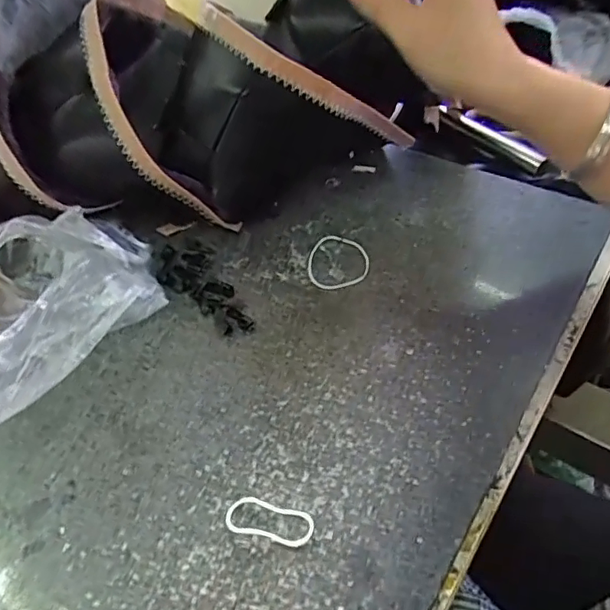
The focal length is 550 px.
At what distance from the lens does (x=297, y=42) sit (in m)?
0.456

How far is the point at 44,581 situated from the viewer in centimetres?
31.0

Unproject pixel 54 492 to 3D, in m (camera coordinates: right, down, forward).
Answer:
(-0.155, 0.116, 0.343)

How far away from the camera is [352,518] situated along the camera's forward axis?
0.317 m

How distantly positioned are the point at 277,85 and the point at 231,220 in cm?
12.0

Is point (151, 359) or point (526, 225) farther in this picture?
point (526, 225)

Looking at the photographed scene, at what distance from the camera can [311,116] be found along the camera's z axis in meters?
0.436

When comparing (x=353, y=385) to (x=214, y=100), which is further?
(x=214, y=100)

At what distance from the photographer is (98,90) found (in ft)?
1.340

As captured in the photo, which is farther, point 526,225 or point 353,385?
point 526,225

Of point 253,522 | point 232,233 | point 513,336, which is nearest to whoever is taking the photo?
point 253,522

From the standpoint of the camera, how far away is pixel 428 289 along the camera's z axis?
1.393 feet

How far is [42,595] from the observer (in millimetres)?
305

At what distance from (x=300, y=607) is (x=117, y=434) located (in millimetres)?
161

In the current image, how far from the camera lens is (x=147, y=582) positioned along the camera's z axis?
0.304 meters

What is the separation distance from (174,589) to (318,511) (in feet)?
0.290

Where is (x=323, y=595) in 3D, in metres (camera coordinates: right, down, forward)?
(0.010, 0.153, 0.292)

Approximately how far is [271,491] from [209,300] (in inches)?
6.37

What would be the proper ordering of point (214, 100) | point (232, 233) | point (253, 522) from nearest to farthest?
1. point (253, 522)
2. point (214, 100)
3. point (232, 233)

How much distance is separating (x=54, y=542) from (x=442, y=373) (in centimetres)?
26.1

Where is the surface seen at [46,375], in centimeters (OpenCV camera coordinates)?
(-17.8, 4.8, 38.1)

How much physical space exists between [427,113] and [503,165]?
0.294 ft

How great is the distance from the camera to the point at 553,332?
393mm
